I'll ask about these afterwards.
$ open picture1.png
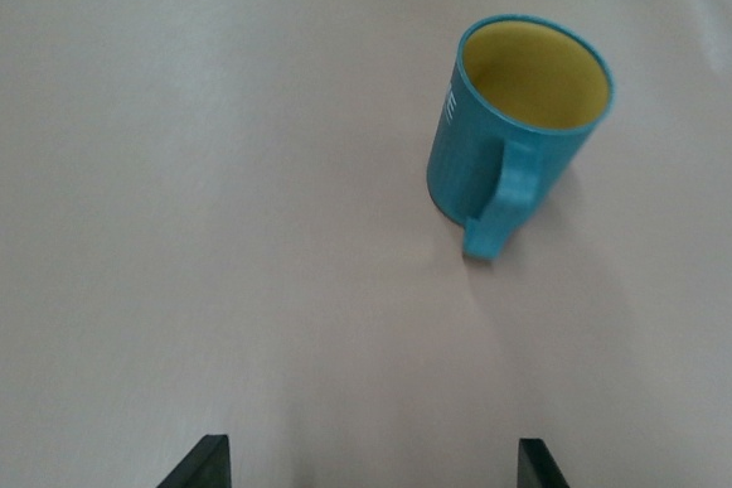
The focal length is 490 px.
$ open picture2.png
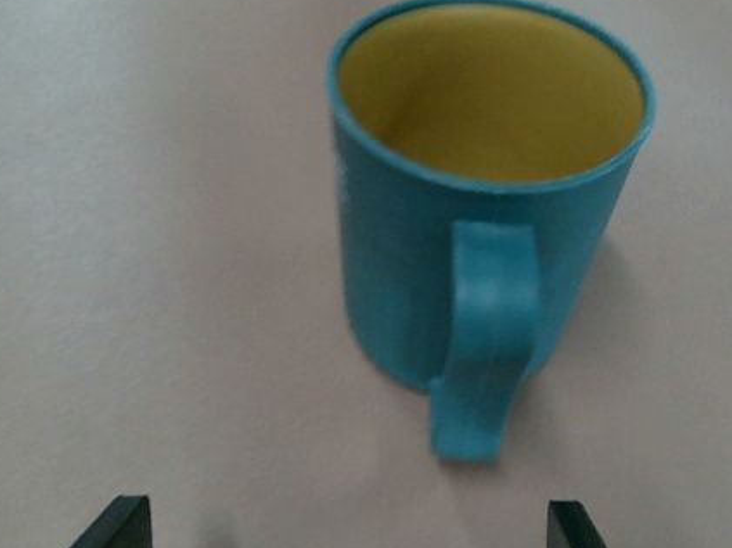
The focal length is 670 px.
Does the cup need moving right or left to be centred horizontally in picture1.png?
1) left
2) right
1)

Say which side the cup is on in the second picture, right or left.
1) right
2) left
1)

